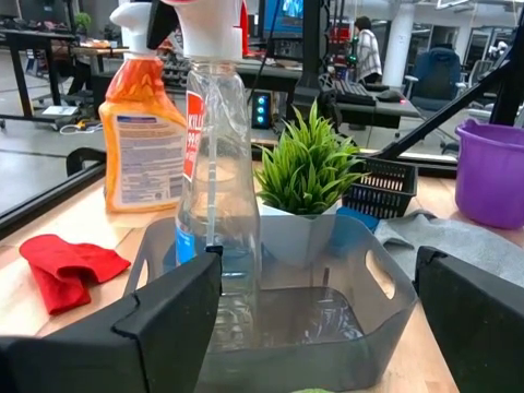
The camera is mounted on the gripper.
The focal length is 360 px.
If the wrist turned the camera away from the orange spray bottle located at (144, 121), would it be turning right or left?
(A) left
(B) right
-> B
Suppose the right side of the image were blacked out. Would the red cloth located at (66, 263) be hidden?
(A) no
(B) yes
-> A
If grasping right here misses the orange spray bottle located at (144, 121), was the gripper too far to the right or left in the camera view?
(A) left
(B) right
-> B
